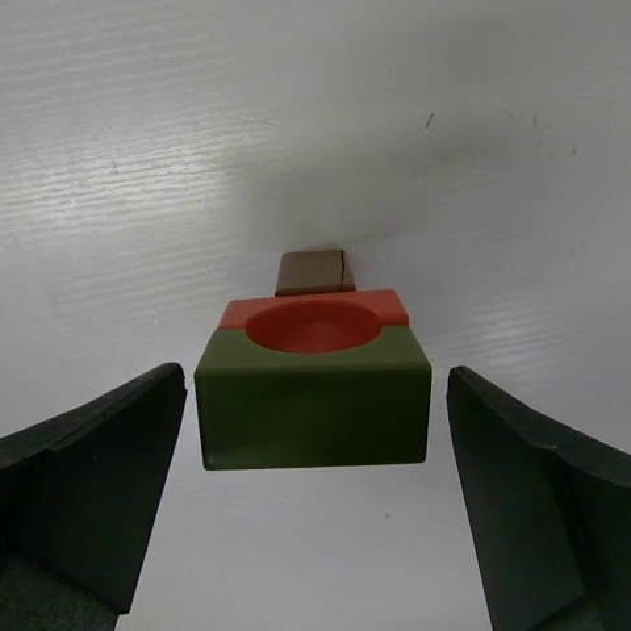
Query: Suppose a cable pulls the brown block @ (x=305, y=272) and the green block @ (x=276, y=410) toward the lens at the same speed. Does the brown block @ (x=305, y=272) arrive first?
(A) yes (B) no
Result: (B)
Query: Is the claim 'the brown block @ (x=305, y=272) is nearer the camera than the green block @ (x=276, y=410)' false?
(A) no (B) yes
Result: (B)
